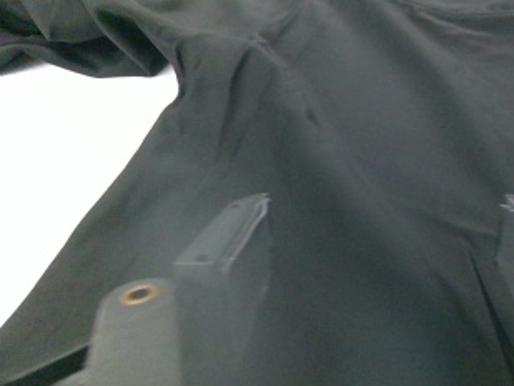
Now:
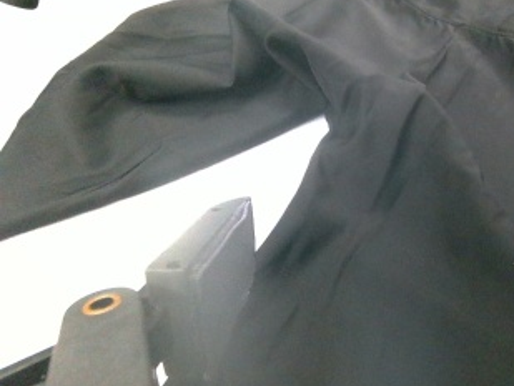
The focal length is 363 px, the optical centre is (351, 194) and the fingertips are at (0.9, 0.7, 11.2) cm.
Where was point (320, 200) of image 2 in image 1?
[161, 155]
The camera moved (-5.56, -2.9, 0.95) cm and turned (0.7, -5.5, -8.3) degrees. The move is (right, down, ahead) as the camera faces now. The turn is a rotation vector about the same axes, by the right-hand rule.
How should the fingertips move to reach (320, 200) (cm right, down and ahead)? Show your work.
Same point in image 1: (161, 155)
Lens distortion: small
With the camera's turn undone = (161, 155) rotated by (-0.7, 5.5, 8.3) degrees = (210, 138)
Disparity in x = 210 - 320 = -110 px
Pixels from centre = 210 - 351 = -141 px
Depth = (focal length * move right - pixels from centre * move ahead) / disparity = (363 * (-5.56) - (-141) * 0.95) / (-110) = (-2018.28 - (-133.95)) / (-110) = -1884.33 / (-110) = 17.1 cm
Right of the camera = (x - centre x) * depth / focal length = (320 - 351) * 17.1 / 363 = -1.5 cm
Down from the camera = (y - centre y) * depth / focal length = (200 - 194) * 17.1 / 363 = 0.3 cm
From the fingertips = (right, down, depth) - fingertips = (-1.5, 0.3, 17.1) - (0.9, 0.7, 11.2) = (-2.4, -0.4, 5.9) cm
Between the fingers? no
